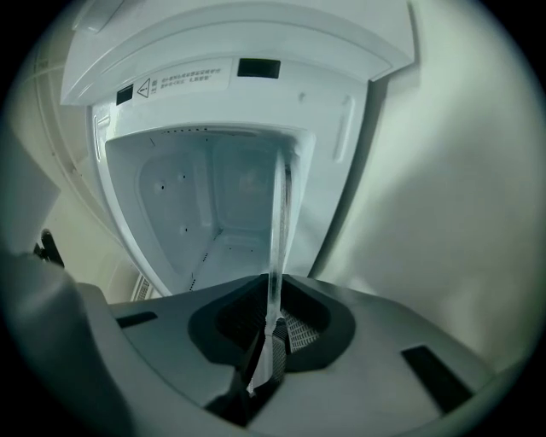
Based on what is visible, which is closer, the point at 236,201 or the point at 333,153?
the point at 333,153

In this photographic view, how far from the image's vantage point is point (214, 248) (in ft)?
1.11

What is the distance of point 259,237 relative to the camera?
16.18 inches

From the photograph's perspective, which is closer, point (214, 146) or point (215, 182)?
point (214, 146)

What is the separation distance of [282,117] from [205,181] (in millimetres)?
298

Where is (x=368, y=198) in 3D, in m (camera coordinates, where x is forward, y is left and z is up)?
(0.088, -0.071, 0.013)

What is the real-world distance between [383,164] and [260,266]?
1.074 feet

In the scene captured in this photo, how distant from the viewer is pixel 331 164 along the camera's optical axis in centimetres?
7.7

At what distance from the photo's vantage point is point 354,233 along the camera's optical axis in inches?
4.03

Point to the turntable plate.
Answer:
[278, 222]

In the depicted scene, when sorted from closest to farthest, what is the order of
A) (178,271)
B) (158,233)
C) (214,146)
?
(158,233) < (178,271) < (214,146)

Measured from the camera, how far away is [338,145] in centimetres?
7.0

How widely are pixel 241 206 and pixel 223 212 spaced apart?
5.8cm

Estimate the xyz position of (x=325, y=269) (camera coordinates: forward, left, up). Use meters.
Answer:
(0.144, -0.059, -0.066)

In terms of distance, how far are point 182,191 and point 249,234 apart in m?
0.24

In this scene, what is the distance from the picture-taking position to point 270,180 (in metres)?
0.34

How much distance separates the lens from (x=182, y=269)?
0.21m

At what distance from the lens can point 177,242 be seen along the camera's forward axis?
0.21 meters
